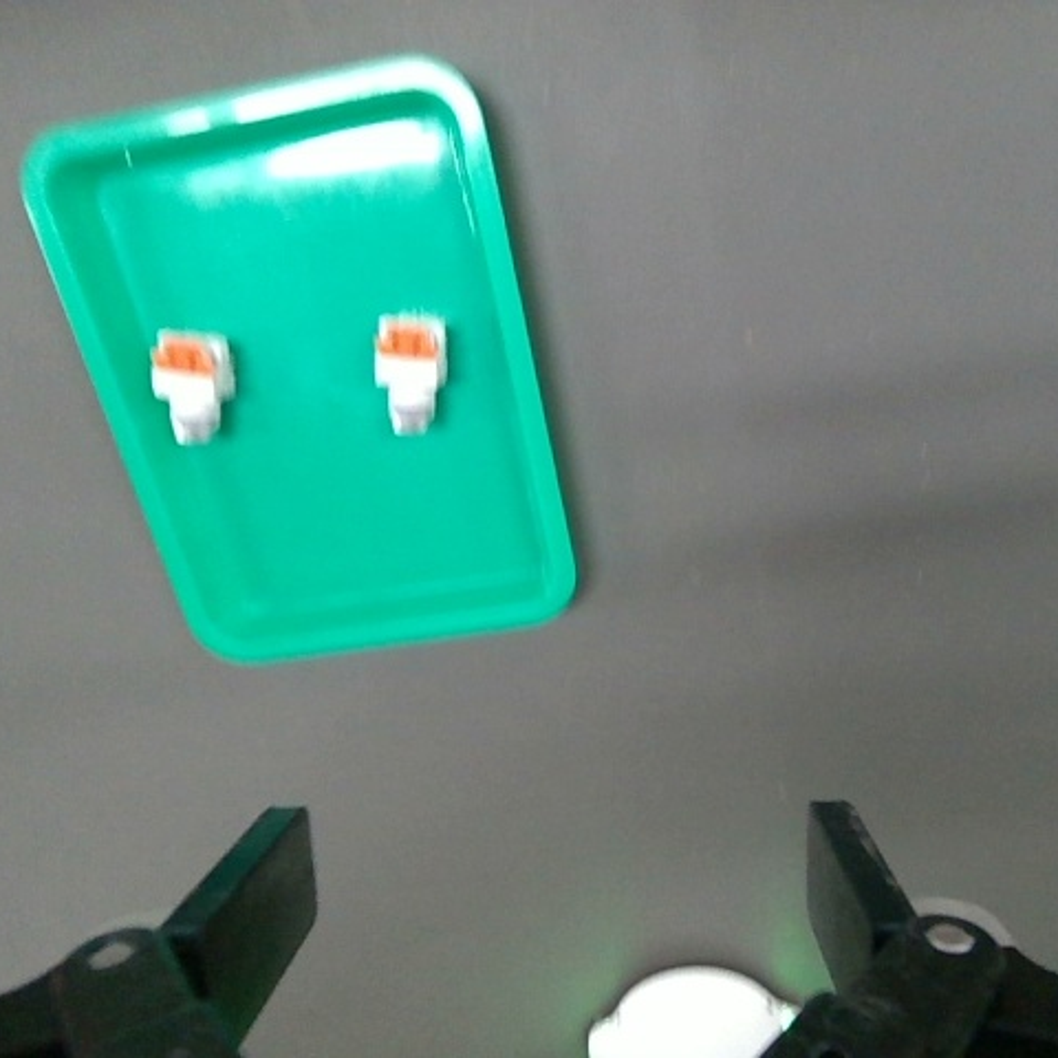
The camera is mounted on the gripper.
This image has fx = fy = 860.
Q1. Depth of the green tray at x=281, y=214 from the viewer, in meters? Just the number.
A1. 0.496

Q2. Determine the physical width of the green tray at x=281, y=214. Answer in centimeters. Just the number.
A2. 26.2

